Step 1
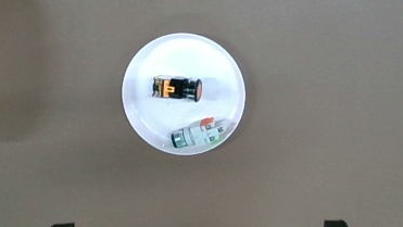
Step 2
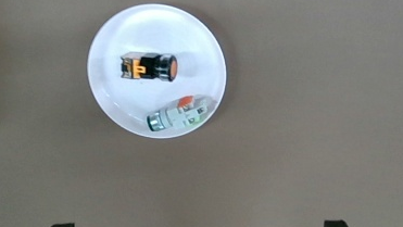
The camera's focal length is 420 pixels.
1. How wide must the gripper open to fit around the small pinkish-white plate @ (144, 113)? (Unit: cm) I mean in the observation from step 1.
About 18.7 cm across.
